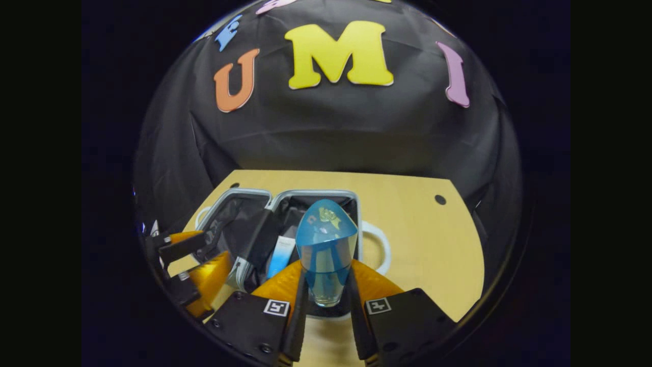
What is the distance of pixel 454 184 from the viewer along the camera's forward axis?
1.832ft

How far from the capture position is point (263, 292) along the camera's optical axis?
0.073 metres

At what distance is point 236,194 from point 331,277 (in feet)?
1.762

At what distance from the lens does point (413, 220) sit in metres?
0.407

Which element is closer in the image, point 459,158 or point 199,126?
point 459,158

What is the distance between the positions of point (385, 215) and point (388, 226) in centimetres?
4.5

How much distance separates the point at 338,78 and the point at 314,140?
11.52 inches

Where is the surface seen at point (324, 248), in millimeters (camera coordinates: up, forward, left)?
(-39, 83, 2)

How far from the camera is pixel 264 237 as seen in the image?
32.7 centimetres

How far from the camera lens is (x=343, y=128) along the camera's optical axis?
0.539 metres

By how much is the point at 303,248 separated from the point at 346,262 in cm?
3.3

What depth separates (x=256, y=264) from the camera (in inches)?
11.12

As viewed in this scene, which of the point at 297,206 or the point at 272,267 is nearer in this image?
the point at 272,267

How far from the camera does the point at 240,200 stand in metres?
0.500

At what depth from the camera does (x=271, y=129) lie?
0.603 m

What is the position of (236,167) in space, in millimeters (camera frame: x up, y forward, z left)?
(120, 807, 530)

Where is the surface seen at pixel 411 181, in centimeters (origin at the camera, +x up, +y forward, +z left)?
(2.0, 56.2, -32.7)

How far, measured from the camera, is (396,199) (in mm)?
492

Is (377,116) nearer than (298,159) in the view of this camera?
Yes

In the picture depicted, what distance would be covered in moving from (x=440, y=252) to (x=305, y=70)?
0.757m

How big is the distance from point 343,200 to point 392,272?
0.817ft

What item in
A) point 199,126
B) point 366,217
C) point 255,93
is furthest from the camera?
point 199,126

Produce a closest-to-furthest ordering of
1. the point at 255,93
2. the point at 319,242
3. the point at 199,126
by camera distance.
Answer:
1. the point at 319,242
2. the point at 255,93
3. the point at 199,126
